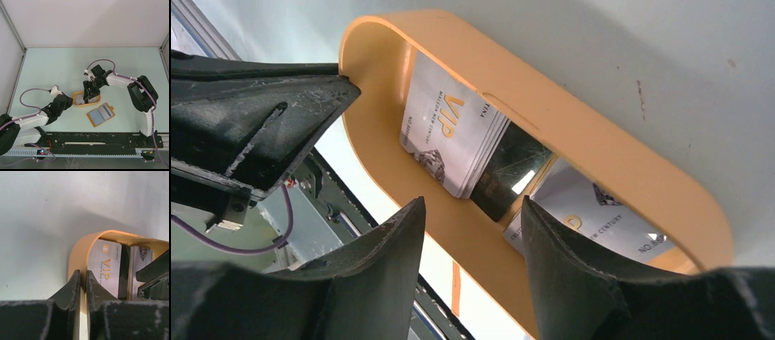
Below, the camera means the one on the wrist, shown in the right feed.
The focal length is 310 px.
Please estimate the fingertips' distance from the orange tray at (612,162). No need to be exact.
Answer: About 71 mm
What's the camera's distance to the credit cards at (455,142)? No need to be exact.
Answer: About 162 mm
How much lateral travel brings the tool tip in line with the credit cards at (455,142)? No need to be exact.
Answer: Left by 9 mm
